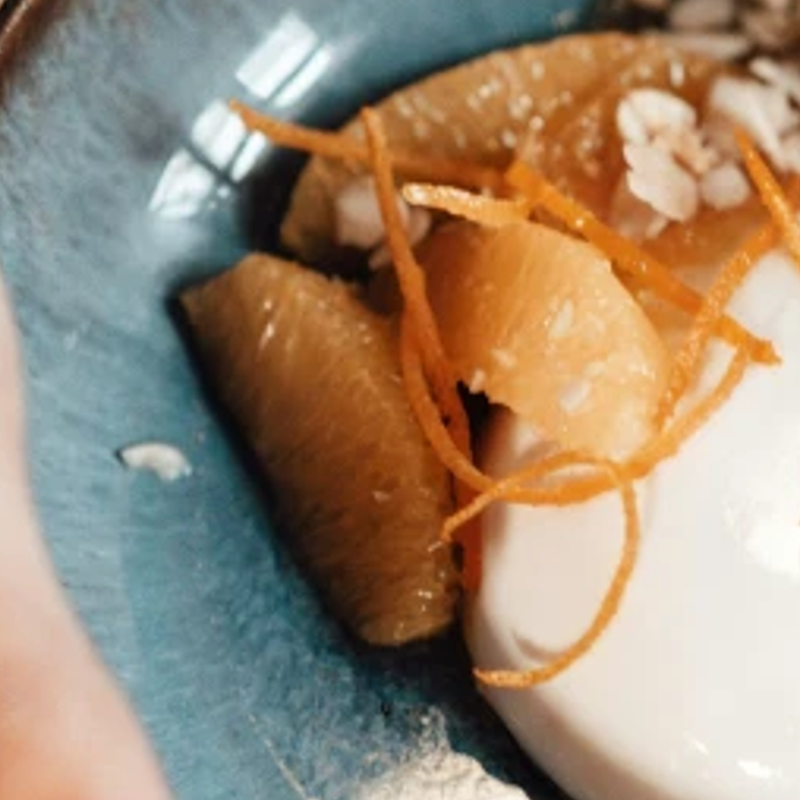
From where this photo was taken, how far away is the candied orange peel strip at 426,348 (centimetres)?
Roughly 31.5 cm.
